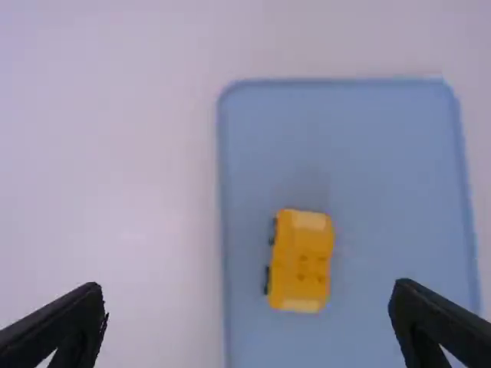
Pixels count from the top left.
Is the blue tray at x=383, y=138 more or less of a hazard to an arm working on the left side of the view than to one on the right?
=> Less
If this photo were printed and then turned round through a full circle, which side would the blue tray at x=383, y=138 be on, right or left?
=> Right
